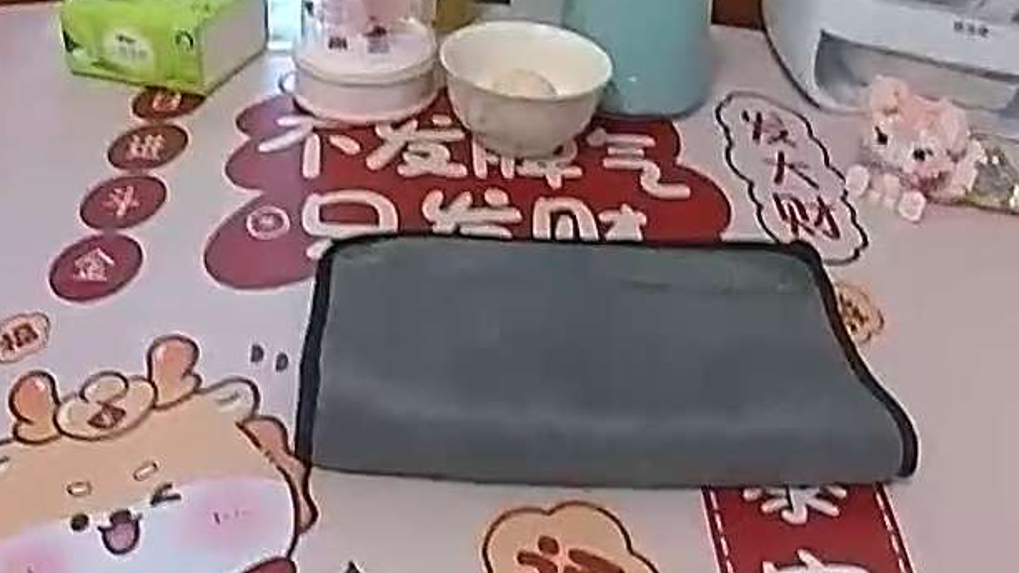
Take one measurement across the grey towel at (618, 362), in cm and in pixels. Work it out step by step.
True size ≈ 29.8 cm
Opposite edges: (300, 356), (869, 368)
Size in the image = √((869 - 300)² + (368 - 356)²) = 569 px
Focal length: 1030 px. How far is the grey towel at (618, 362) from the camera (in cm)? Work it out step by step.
Depth = focal length · true size / size in the image = 1030 · 29.8 / 569 = 53.9 cm
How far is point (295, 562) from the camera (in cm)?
43.1
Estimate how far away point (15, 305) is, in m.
0.53
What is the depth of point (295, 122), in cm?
68.4
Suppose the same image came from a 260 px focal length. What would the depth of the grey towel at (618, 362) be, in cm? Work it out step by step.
Depth = focal length · true size / size in the image = 260 · 29.8 / 569 = 13.6 cm
